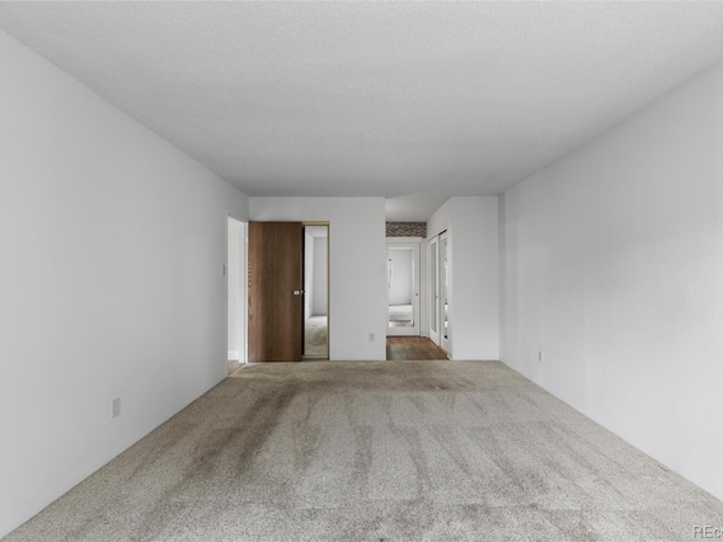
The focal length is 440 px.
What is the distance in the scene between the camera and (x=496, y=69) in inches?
97.2

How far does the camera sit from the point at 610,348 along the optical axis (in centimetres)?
349

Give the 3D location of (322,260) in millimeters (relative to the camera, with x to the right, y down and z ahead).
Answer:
(-1205, -313, 13650)

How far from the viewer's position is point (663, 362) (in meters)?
2.86

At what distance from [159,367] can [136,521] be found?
158 centimetres

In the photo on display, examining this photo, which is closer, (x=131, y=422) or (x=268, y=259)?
(x=131, y=422)

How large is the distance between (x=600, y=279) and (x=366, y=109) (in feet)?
7.73

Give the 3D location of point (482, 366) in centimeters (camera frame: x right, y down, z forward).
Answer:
(164, 129, 599)

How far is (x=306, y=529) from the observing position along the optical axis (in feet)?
7.05

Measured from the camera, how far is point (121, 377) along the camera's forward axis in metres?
3.09

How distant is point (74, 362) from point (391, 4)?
8.36 ft

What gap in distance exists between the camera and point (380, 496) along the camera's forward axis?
8.06 ft

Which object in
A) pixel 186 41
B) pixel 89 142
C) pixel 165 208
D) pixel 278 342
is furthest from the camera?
pixel 278 342

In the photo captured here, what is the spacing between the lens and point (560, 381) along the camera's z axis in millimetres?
4377

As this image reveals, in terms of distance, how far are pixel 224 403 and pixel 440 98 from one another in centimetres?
335

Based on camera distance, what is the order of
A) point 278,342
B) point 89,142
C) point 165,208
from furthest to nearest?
point 278,342, point 165,208, point 89,142

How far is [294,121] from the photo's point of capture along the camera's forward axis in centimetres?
330

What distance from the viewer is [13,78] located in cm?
219

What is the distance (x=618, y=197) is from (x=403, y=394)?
2688 millimetres

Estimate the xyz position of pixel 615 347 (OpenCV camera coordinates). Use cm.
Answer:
(197, 59, 341)

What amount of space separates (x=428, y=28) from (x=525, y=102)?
1.19 meters

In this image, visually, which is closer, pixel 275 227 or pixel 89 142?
pixel 89 142

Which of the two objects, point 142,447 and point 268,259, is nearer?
point 142,447
